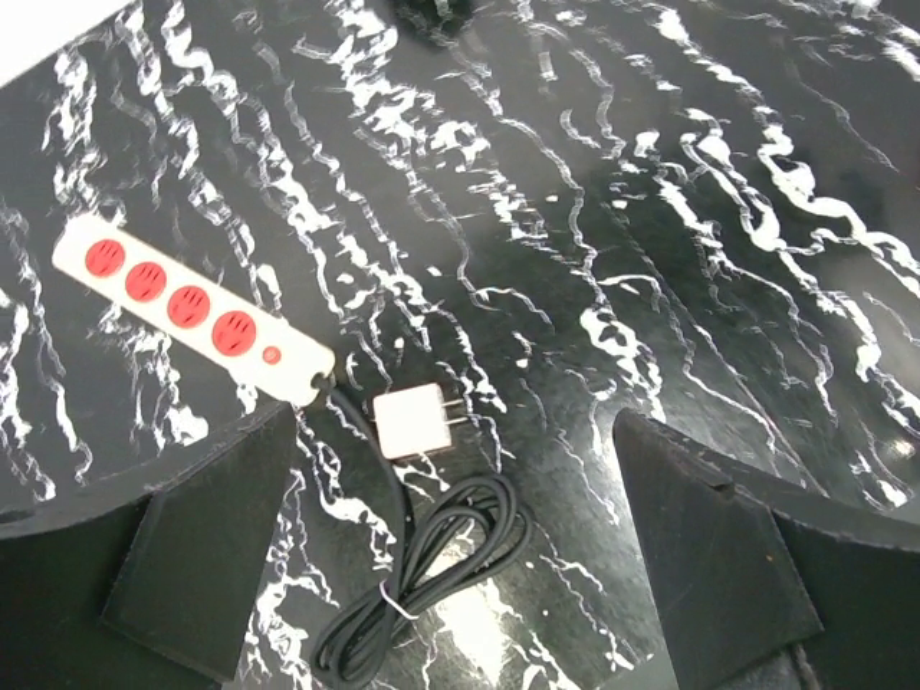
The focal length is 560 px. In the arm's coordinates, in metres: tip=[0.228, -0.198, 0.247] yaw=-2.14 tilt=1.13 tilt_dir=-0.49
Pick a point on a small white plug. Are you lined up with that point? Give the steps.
Small white plug: at (413, 421)
Going straight down, the gripper lands at: (512, 470)
Offset right in the image ≈ -0.063 m
Offset up in the image ≈ 0.028 m
Image right, in the arm's axes = (cos(yaw), sin(yaw)) = (cos(-2.14), sin(-2.14)) = (-0.539, -0.842)
Image up, in the arm's axes = (-sin(yaw), cos(yaw)) = (0.842, -0.539)
Move = offset right · image right + offset up · image up = -0.063 · (-0.539, -0.842) + 0.028 · (0.842, -0.539) = (0.058, 0.038) m
Target = tip + move = (0.228, -0.198) + (0.058, 0.038) = (0.286, -0.160) m
Distance to move = √(0.058² + 0.038²) = 0.069 m
Lined up (within 0.02 m)? 0.069 ≥ 0.02, so no
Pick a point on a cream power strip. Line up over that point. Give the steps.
Cream power strip: at (173, 309)
Going straight down, the gripper lands at: (512, 470)
Offset right in the image ≈ -0.246 m
Offset up in the image ≈ 0.112 m
Image right, in the arm's axes = (cos(yaw), sin(yaw)) = (cos(-2.14), sin(-2.14)) = (-0.539, -0.842)
Image up, in the arm's axes = (-sin(yaw), cos(yaw)) = (0.842, -0.539)
Move = offset right · image right + offset up · image up = -0.246 · (-0.539, -0.842) + 0.112 · (0.842, -0.539) = (0.227, 0.147) m
Target = tip + move = (0.228, -0.198) + (0.227, 0.147) = (0.455, -0.051) m
Distance to move = √(0.227² + 0.147²) = 0.270 m
Lined up before the move (within 0.02 m)? 0.270 ≥ 0.02, so no
